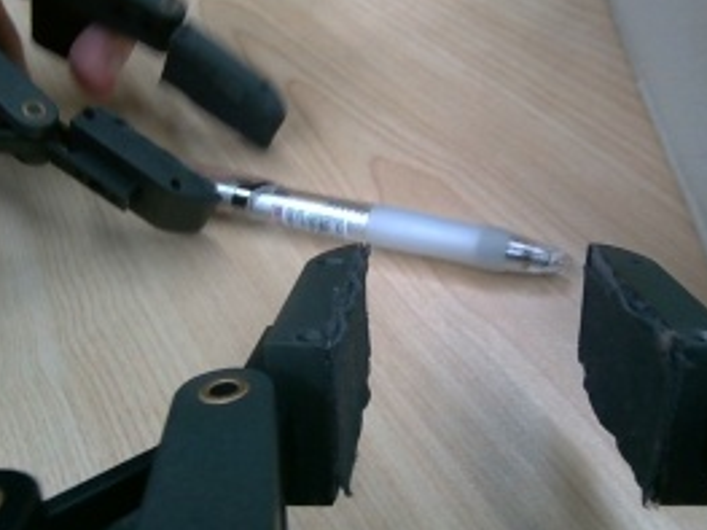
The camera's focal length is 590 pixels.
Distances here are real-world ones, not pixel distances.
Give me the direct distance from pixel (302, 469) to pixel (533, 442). 6.6 cm.
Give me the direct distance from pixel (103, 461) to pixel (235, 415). 9.4 cm.
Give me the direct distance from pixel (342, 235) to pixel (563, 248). 6.1 cm.
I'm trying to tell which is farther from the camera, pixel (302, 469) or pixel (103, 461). Pixel (103, 461).
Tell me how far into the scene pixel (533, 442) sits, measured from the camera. 12.2 cm.
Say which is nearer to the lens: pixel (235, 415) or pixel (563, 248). Pixel (235, 415).
